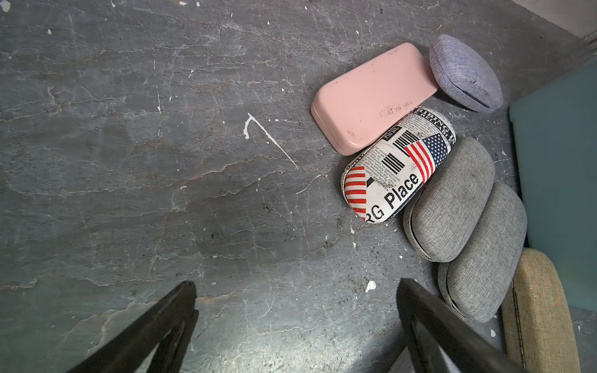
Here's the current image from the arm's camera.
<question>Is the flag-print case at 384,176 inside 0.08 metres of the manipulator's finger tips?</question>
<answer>no</answer>
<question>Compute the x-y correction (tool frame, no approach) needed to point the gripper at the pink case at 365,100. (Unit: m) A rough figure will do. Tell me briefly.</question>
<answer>You'd go 0.07 metres to the right and 0.06 metres up.</answer>
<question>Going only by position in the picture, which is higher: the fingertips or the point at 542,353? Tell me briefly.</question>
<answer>In the picture, the fingertips appear higher than the point at 542,353.</answer>
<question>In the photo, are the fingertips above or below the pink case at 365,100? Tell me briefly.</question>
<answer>The fingertips appear below the pink case at 365,100 in the photo.</answer>
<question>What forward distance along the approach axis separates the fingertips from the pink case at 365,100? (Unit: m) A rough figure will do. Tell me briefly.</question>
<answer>0.16 metres.</answer>
